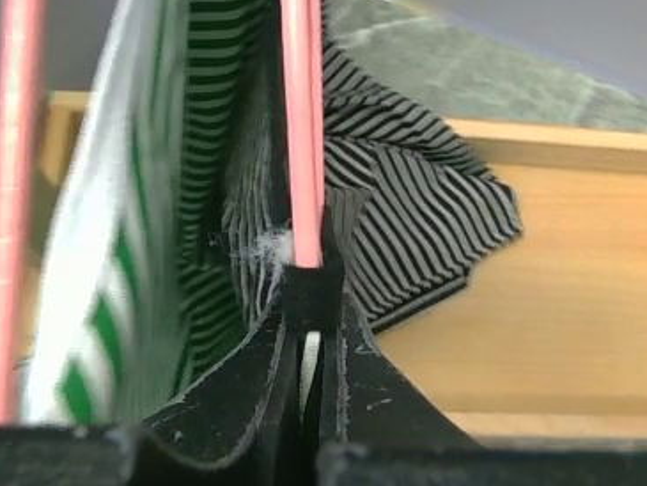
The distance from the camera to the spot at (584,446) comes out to 34mm.
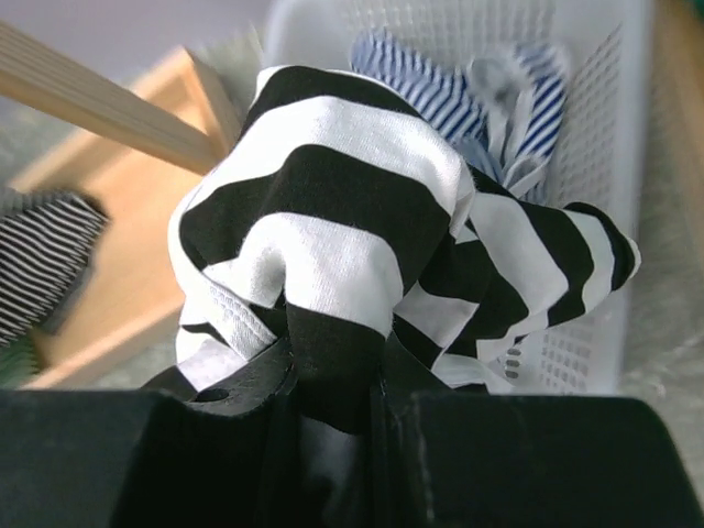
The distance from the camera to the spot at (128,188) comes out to 509mm.
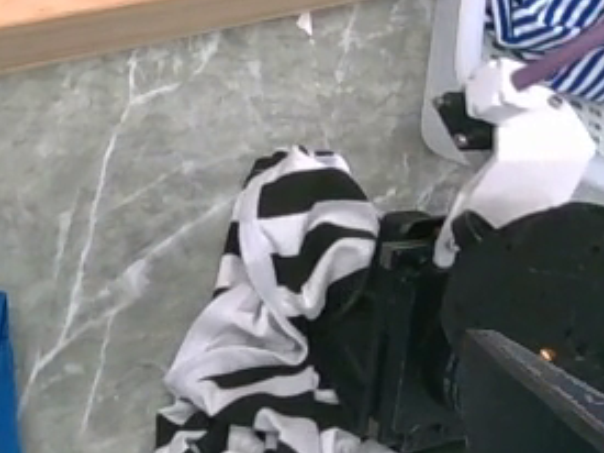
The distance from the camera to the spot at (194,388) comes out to 400mm.
